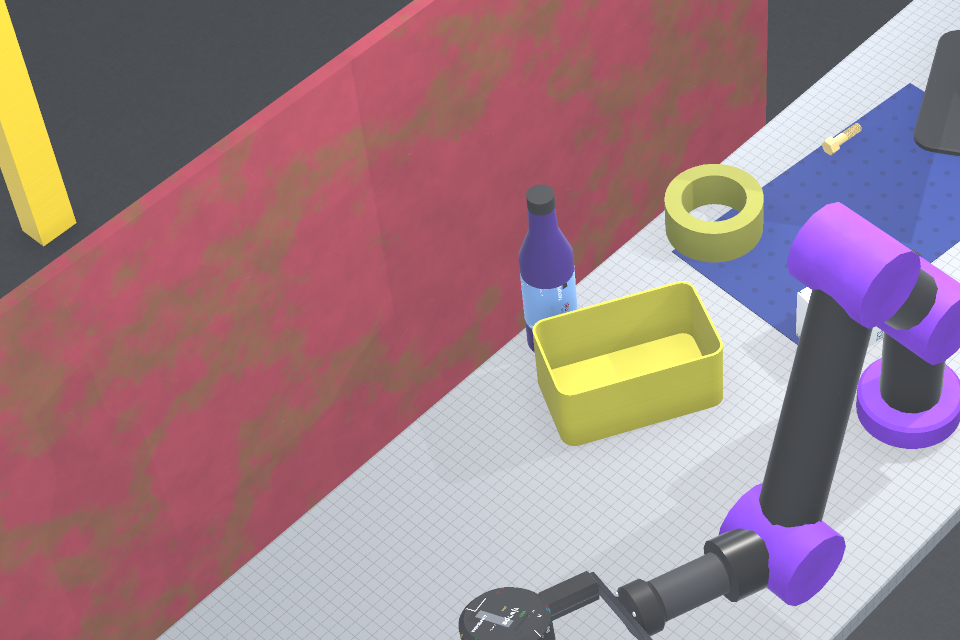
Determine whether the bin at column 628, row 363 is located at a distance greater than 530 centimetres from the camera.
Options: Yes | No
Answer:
No
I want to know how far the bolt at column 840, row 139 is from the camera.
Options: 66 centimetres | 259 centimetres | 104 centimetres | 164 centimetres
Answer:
259 centimetres
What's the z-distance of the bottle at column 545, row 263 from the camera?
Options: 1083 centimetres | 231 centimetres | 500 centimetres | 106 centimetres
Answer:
231 centimetres
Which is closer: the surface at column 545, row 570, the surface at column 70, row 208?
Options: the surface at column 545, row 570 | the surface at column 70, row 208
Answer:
the surface at column 545, row 570
